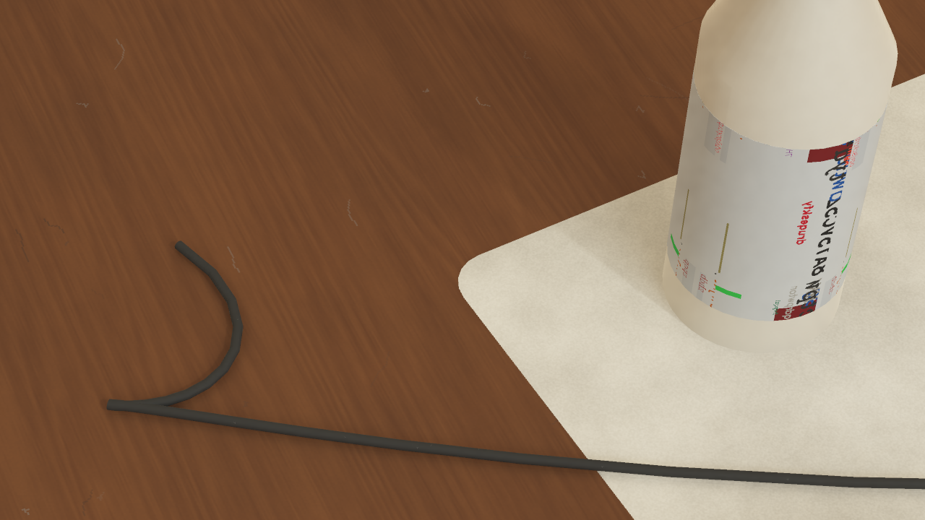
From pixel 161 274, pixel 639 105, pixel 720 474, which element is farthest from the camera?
pixel 639 105

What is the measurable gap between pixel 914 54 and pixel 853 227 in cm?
14.0

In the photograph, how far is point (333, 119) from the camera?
771mm

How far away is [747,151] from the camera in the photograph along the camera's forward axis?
0.650 m

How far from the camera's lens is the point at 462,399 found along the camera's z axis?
0.693m

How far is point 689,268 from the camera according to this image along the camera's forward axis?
2.292 ft

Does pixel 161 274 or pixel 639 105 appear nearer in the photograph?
pixel 161 274

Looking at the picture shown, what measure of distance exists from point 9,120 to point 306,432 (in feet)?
0.547

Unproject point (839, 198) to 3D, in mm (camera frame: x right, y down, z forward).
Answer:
(108, -18, 665)

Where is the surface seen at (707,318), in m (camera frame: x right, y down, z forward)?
(0.075, 0.018, 0.706)

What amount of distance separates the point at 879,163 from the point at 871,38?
138mm

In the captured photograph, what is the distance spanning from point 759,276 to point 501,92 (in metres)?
0.139

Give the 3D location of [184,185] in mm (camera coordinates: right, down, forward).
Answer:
(-90, -24, 748)

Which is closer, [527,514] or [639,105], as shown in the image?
[527,514]

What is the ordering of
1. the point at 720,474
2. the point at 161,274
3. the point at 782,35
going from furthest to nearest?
the point at 161,274
the point at 720,474
the point at 782,35

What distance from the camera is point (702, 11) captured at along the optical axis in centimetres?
81.5

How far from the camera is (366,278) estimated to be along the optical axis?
724 millimetres

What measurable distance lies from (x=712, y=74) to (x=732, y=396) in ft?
0.352

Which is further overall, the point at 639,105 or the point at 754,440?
the point at 639,105

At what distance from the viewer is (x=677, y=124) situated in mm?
776

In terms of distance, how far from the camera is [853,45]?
2.069 ft

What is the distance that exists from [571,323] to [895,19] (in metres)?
0.189

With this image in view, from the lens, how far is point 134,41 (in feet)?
2.603
